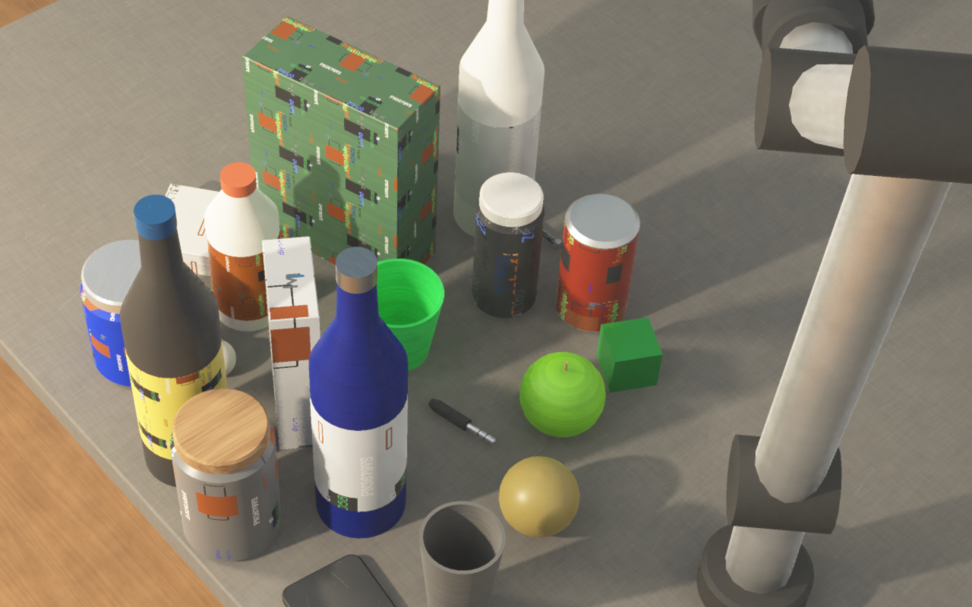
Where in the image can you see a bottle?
(358, 408)

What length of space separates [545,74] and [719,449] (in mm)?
500

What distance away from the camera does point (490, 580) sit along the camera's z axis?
4.401ft

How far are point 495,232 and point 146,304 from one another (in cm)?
33.9

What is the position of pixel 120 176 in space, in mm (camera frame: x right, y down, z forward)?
(-358, -124, 1720)

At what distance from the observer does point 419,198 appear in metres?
1.580

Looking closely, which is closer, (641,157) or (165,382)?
(165,382)

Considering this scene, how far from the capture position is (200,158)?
1.740 meters

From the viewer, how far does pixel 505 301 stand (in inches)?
62.90

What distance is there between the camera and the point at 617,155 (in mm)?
1769

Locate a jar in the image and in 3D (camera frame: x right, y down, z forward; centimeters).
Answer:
(226, 474), at (-19.9, 13.1, 134.9)

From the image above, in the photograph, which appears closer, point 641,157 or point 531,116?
point 531,116

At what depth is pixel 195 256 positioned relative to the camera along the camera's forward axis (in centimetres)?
162.2

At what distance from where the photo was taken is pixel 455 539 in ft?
4.532

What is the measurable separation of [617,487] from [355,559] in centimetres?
23.6

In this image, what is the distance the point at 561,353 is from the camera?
1.517 metres

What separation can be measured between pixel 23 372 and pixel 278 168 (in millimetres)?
292

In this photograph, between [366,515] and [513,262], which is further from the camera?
[513,262]

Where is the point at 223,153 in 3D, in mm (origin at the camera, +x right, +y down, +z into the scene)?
(-261, -149, 1747)
